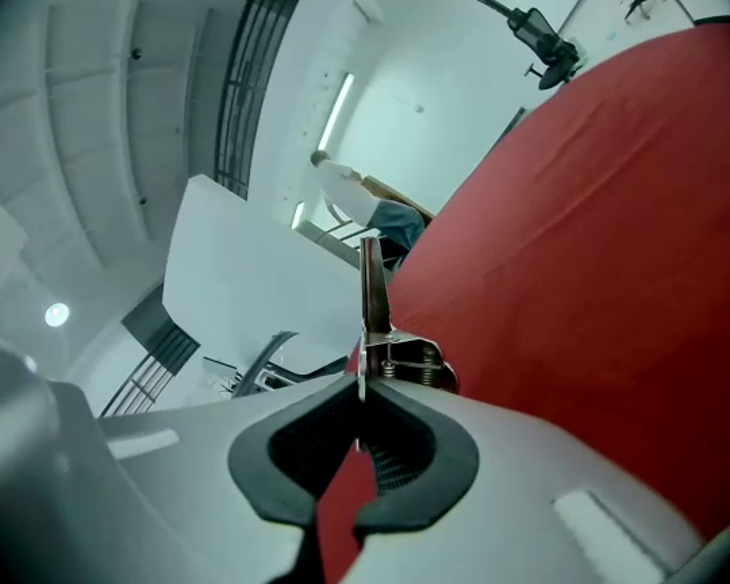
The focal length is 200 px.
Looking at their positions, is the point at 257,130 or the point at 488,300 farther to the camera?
the point at 257,130

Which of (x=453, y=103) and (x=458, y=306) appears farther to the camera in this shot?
(x=453, y=103)

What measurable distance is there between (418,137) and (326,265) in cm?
281.3

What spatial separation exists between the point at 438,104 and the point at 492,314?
11.184ft

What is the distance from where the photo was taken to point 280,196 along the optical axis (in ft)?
9.764

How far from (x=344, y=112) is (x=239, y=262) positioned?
2.909 meters

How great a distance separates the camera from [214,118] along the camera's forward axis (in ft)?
9.972

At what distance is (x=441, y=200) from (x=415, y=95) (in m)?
1.670

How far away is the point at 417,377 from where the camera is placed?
4.38 inches

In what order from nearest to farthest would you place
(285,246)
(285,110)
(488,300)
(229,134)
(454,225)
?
(488,300)
(454,225)
(285,246)
(285,110)
(229,134)

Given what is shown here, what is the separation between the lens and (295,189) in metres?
3.346

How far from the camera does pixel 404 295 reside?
0.519m

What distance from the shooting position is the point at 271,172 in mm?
2357

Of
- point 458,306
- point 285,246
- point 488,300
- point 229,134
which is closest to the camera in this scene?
point 488,300

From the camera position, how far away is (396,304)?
536 mm

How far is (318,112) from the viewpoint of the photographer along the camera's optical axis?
2.312 metres

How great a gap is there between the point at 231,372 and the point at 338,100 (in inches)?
141.44

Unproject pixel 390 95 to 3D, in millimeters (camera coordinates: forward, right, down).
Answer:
(2200, 370, -2821)

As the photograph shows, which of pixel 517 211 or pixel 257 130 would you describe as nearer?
pixel 517 211

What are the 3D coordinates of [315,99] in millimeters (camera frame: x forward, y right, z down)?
(2025, -656, -2550)

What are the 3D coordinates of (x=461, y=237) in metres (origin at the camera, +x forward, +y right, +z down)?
(0.379, 0.194, -0.108)

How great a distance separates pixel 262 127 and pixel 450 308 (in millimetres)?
2913

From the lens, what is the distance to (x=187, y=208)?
3.457 feet
